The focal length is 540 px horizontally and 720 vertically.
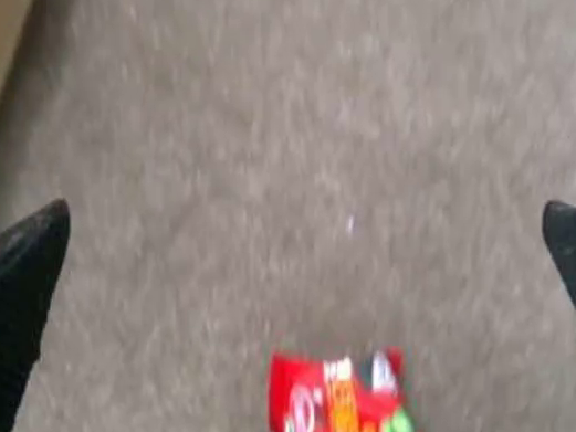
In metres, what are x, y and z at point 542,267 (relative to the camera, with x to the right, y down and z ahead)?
(0.124, 0.019, 0.272)

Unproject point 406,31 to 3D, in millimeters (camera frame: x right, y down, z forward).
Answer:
(69, -81, 320)

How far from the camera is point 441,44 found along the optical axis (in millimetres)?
317

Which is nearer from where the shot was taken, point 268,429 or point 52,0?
point 268,429

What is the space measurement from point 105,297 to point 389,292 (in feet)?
0.44

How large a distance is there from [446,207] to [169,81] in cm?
15.6

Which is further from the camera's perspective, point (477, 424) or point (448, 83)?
point (448, 83)

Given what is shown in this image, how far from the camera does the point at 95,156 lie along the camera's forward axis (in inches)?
10.78

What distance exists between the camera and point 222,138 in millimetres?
284

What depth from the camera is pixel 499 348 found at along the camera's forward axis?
255mm

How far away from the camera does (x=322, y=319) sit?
0.828 feet

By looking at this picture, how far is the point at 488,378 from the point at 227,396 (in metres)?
0.12

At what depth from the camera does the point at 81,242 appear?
0.840 feet

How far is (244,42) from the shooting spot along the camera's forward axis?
0.31m

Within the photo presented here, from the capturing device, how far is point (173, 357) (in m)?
0.24

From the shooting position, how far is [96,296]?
0.810 ft

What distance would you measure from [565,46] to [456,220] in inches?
4.71

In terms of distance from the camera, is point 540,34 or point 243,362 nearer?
point 243,362

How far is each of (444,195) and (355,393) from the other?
0.10 metres

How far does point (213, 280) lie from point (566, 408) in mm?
165

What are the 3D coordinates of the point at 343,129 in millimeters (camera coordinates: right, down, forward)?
(29, -35, 291)
